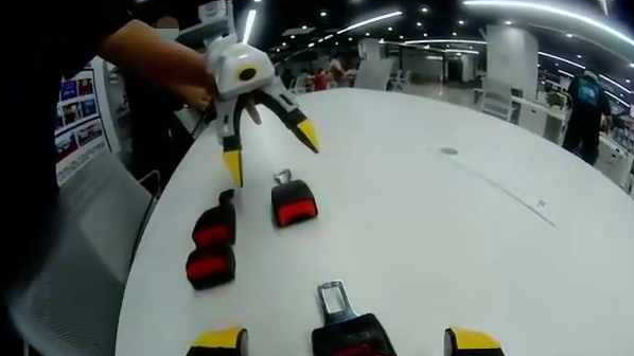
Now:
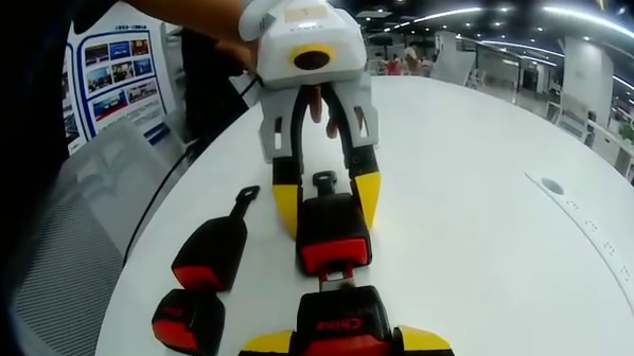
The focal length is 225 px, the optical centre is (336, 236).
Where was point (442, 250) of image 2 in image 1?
[362, 198]
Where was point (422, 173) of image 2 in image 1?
[346, 161]
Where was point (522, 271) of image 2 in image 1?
[420, 199]
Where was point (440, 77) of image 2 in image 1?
[363, 86]
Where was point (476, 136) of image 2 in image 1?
[388, 129]
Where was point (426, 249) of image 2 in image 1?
[352, 199]
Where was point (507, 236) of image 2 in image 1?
[408, 184]
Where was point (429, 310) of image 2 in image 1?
[359, 225]
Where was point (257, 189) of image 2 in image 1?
[232, 190]
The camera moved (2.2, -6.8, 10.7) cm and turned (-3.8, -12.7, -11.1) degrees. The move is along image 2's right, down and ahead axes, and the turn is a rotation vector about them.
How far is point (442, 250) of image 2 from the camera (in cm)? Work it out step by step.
Match in image 1: (362, 198)
Lens distortion: too large to triangulate
Depth ≈ 16.9 cm
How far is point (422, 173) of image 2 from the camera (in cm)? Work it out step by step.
Match in image 1: (346, 161)
Lens distortion: too large to triangulate
Depth ≈ 25.7 cm
